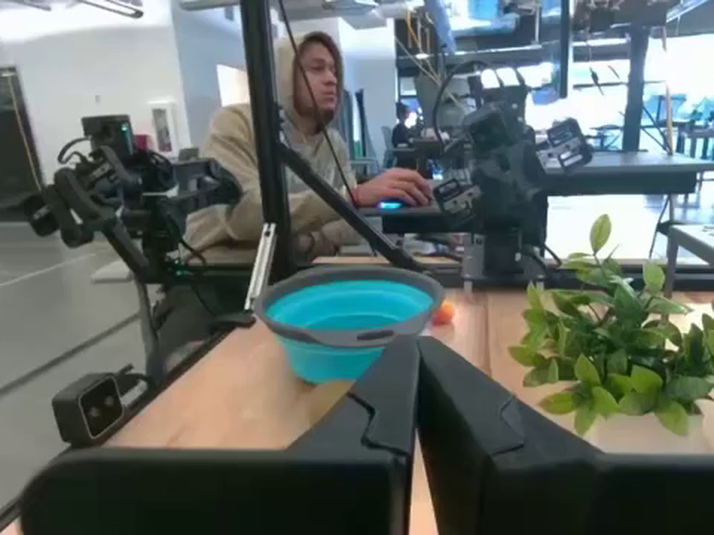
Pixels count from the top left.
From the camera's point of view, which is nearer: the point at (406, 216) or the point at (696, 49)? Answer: point at (406, 216)
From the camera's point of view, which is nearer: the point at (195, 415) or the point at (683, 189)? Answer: point at (195, 415)
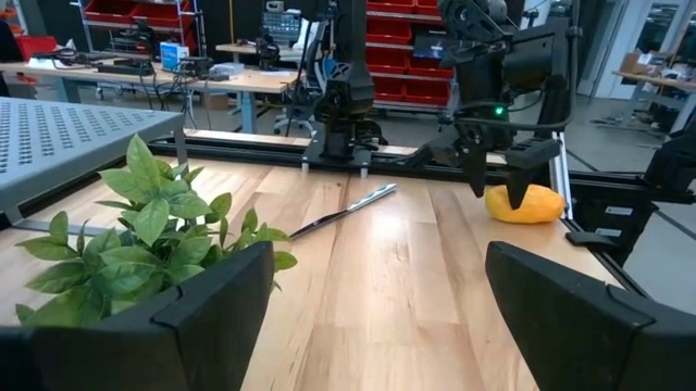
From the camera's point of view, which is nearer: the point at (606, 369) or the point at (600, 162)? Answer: point at (606, 369)
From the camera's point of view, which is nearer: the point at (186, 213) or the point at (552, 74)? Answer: point at (186, 213)
